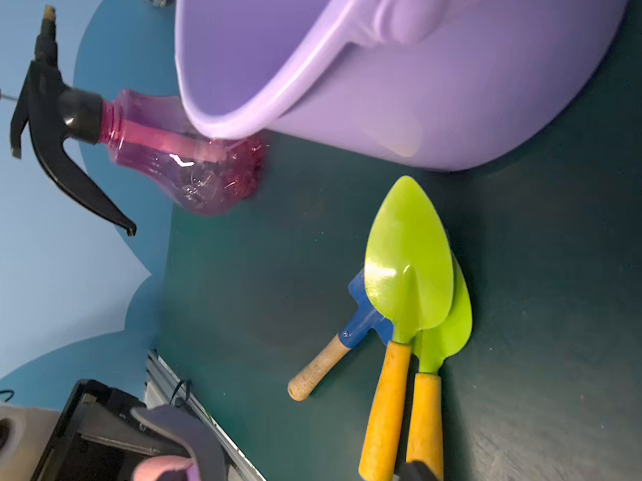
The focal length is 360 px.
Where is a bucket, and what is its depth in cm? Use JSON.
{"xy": [419, 79], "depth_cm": 15.1}
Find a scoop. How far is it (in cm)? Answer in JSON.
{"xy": [408, 258], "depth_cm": 25.8}
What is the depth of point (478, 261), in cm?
23.7
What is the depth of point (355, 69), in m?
0.139
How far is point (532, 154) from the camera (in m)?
0.216
